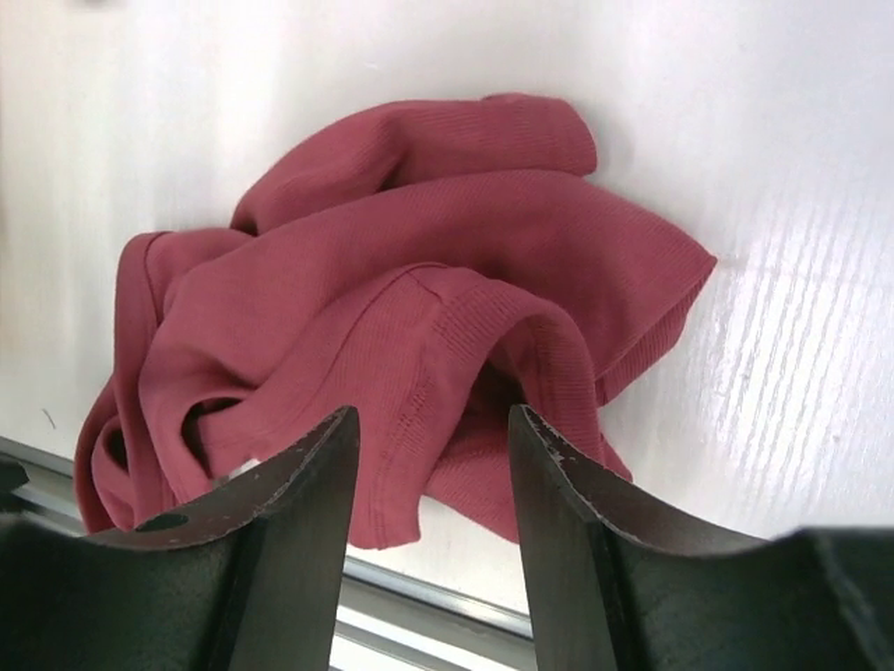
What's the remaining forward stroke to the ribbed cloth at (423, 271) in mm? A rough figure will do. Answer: 58 mm
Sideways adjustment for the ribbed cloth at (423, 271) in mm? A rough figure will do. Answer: Left: 4 mm
